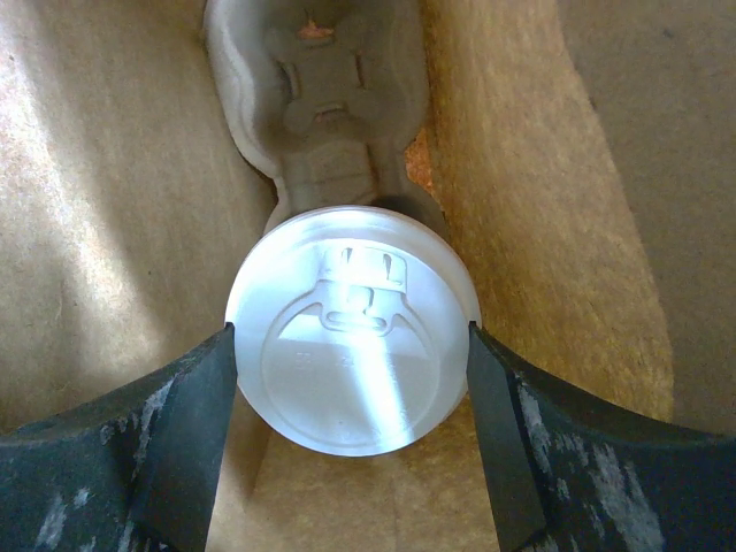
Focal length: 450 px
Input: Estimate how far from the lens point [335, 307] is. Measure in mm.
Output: 143 millimetres
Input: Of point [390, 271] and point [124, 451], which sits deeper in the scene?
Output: point [390, 271]
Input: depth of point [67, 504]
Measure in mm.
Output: 62 millimetres
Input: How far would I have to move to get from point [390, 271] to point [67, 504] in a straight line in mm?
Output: 97 millimetres
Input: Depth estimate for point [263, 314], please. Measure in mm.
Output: 143 millimetres
